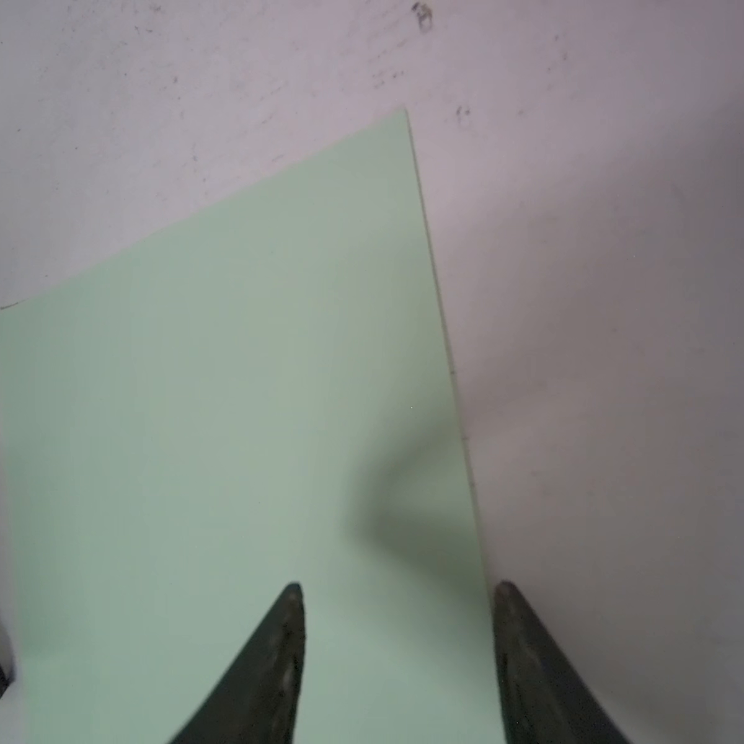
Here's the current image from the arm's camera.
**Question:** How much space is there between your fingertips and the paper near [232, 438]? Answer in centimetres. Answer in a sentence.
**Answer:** The straight-line distance between the gripper tips and the paper near [232, 438] is 7 cm.

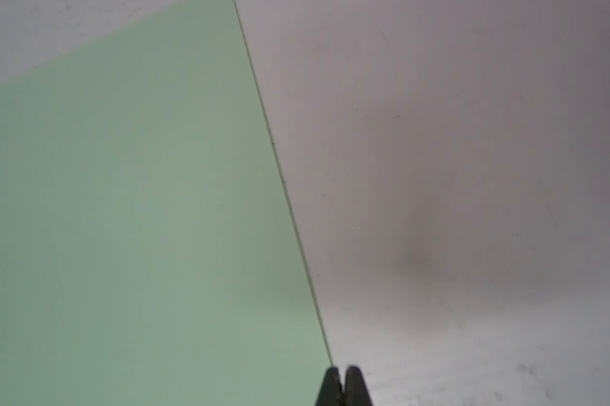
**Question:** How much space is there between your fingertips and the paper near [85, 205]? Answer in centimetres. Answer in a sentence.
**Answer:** The straight-line distance between the gripper tips and the paper near [85, 205] is 14 cm.

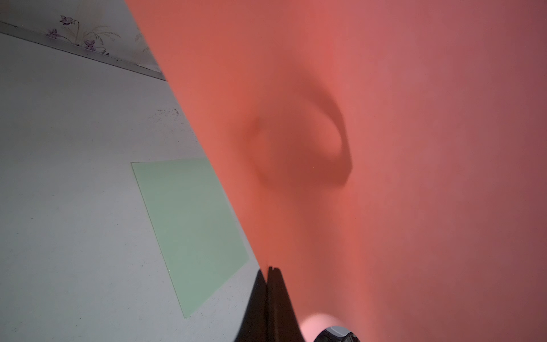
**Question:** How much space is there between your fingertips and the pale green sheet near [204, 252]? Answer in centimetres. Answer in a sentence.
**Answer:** The straight-line distance between the gripper tips and the pale green sheet near [204, 252] is 39 cm.

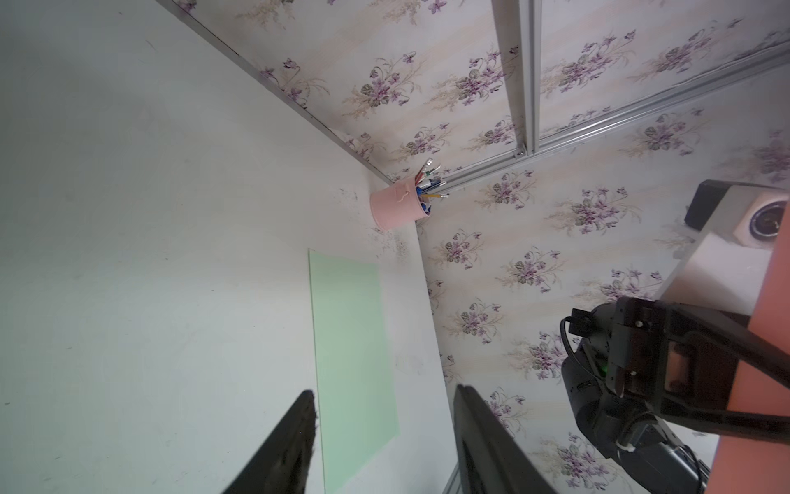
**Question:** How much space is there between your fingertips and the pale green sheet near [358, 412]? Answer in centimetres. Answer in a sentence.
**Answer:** The straight-line distance between the gripper tips and the pale green sheet near [358, 412] is 39 cm.

